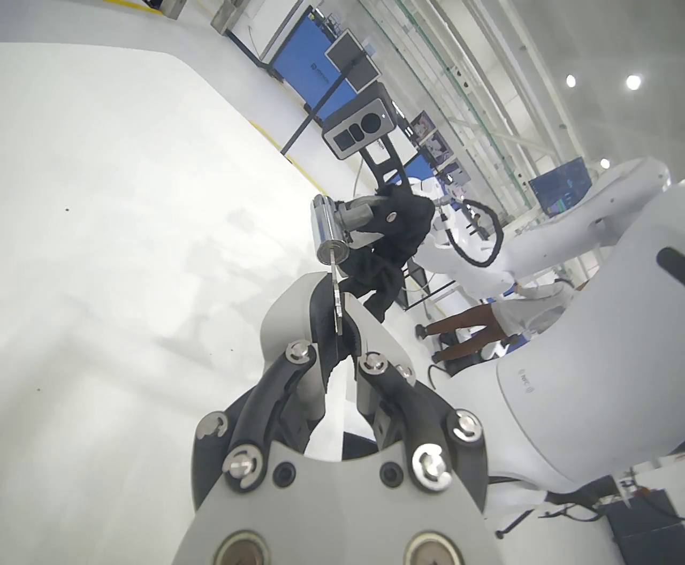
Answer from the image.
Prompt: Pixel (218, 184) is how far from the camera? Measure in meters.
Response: 0.396 m

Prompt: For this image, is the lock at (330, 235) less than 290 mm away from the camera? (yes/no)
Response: yes

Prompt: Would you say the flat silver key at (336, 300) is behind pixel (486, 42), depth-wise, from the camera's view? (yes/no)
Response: no

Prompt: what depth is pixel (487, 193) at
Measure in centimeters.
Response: 511.5 cm

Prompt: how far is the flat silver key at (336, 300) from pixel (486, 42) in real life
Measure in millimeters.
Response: 5764 mm

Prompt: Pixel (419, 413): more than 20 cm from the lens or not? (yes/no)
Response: no

